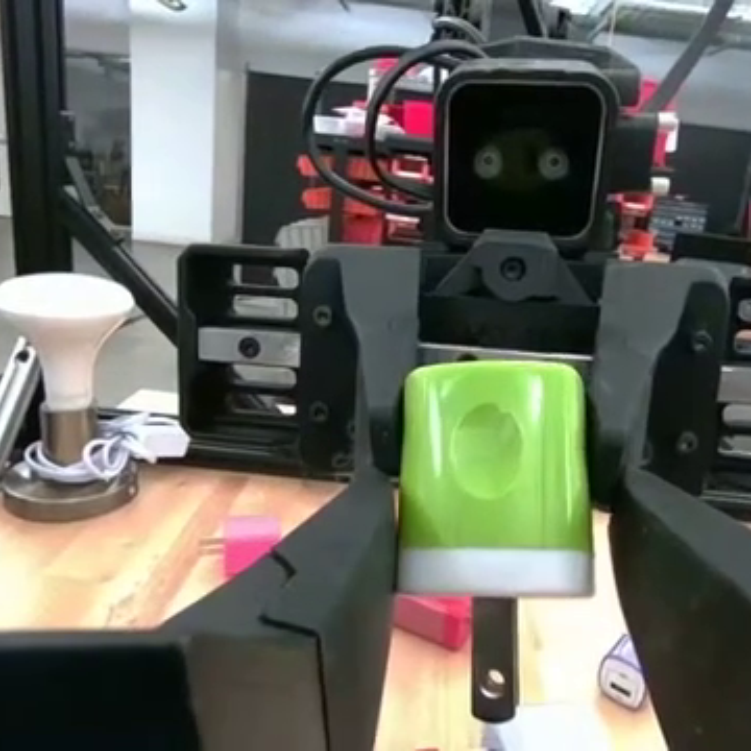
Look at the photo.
Operator: In which horizontal direction must the pink plug-in charger block at <253, 533> be translated to be centred in the frame?
Robot: right
Operator: Image-space vertical direction needed to move the pink charger cube at <434, 618> onto the green block at <495, 482>: up or down?
Robot: up
Operator: Moving the green block at <495, 482> horizontally to reach the pink plug-in charger block at <253, 533>: right or left?
Robot: left
Operator: Is the pink plug-in charger block at <253, 533> on the right-hand or left-hand side of the pink charger cube at <434, 618> in this picture?
Robot: left
Operator: With an aperture of 2 inches, is the gripper too narrow for the green block at <495, 482>?
Robot: no
Operator: The pink charger cube at <434, 618> is staying where it is; to get the green block at <495, 482> there, must it go farther from the camera or closer to it?
Robot: farther
